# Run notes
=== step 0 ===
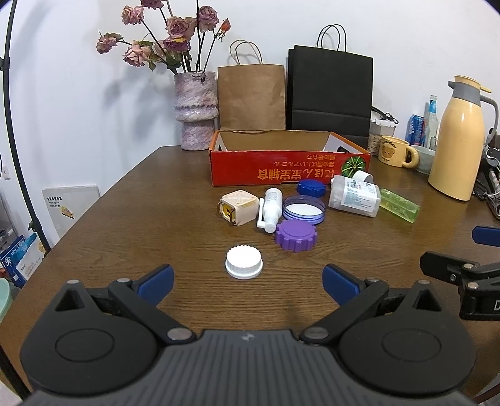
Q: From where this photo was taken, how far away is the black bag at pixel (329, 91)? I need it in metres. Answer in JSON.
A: {"value_m": 0.600}
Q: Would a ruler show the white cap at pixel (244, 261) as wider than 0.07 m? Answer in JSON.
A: {"value": false}
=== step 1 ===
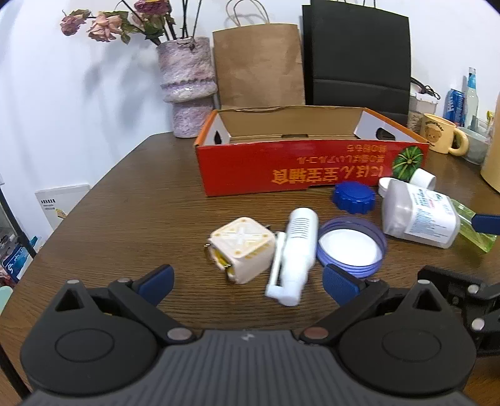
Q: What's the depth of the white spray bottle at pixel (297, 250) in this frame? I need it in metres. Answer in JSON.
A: {"value_m": 0.182}
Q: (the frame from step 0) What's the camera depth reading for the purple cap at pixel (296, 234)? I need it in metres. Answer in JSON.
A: {"value_m": 0.284}
